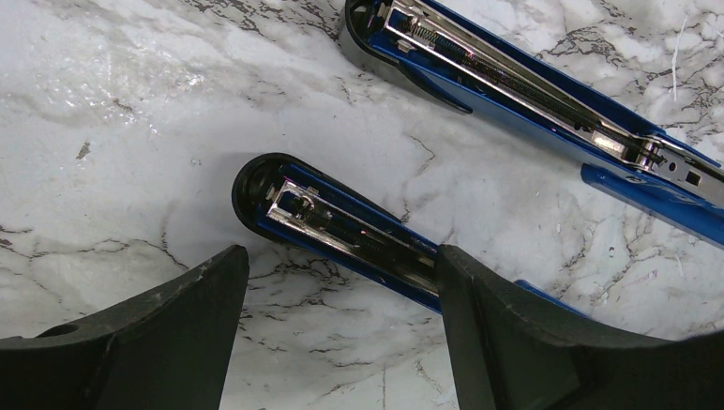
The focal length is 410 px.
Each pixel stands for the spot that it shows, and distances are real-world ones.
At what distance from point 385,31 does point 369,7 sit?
10mm

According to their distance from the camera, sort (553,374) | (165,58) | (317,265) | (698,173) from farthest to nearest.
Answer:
(698,173) > (317,265) > (165,58) > (553,374)

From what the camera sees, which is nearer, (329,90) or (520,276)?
(329,90)

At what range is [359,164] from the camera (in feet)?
0.533

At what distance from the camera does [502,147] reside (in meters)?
0.181

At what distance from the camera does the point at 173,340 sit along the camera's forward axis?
0.287ft

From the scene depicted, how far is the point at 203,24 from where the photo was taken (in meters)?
0.136

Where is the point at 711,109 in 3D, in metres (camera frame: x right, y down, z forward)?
(0.188, -0.051, 0.215)

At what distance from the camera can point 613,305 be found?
222mm

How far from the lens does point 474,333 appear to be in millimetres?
103

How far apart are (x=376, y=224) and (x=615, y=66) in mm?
146

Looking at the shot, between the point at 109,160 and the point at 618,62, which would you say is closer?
the point at 109,160

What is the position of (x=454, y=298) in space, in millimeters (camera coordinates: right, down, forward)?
(28, 28, 121)

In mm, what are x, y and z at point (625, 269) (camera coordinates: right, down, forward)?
(143, 35, 219)

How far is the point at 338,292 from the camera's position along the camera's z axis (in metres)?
0.171

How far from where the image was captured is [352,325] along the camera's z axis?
17.6 cm

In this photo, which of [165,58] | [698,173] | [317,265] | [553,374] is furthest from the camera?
[698,173]

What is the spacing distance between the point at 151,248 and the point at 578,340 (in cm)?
13.7

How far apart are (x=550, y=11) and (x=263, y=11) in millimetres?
123

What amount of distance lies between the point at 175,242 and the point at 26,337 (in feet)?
0.190

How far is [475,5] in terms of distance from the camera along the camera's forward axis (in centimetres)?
16.4

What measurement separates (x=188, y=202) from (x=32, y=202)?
48mm
